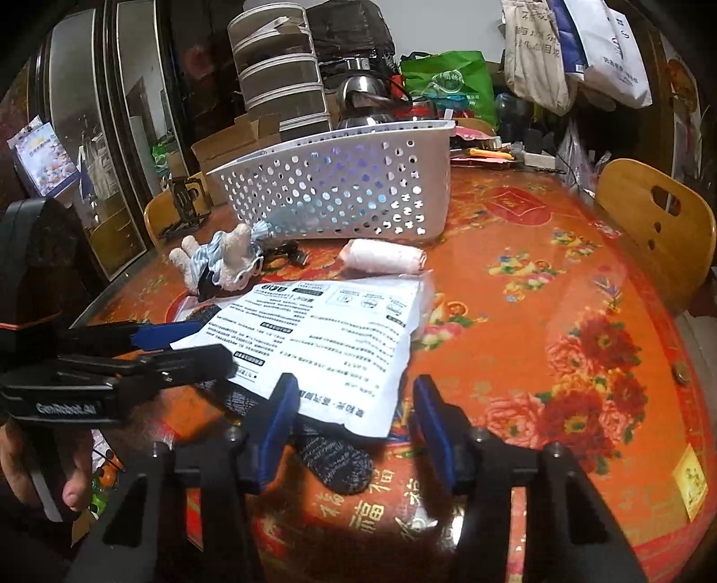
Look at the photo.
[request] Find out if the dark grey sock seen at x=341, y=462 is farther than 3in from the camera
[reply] yes
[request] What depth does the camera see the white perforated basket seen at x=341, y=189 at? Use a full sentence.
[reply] The white perforated basket seen at x=341, y=189 lies at roughly 10.1in from the camera.
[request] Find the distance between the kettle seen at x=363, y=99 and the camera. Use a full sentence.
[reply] The range from the camera to the kettle seen at x=363, y=99 is 17.2in.
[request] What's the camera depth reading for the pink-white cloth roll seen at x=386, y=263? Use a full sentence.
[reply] The distance from the camera to the pink-white cloth roll seen at x=386, y=263 is 9.2in.
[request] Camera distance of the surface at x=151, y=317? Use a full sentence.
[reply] The distance from the camera to the surface at x=151, y=317 comes out to 11.2in.
